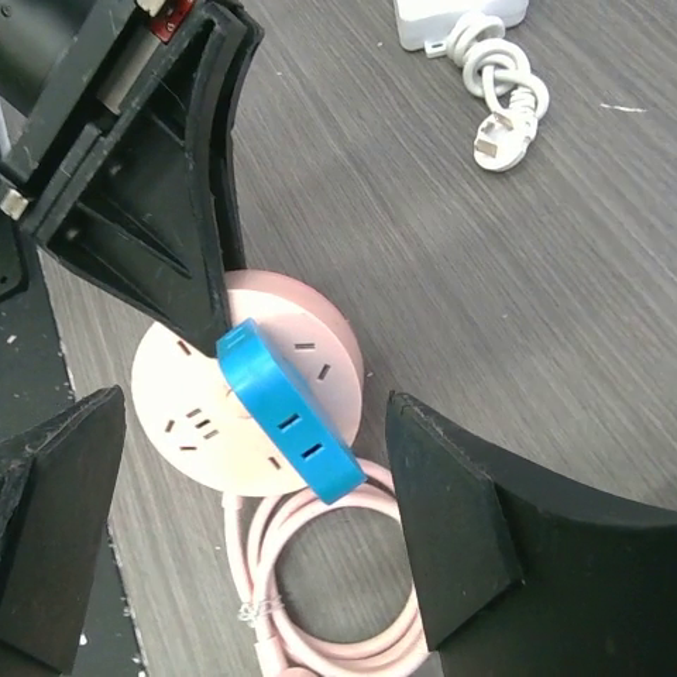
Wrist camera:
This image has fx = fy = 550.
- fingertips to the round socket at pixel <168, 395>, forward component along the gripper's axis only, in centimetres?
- about 5.3 centimetres
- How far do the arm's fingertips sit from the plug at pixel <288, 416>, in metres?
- about 0.028 metres
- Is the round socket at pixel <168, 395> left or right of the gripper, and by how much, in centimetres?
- 3.8 centimetres left
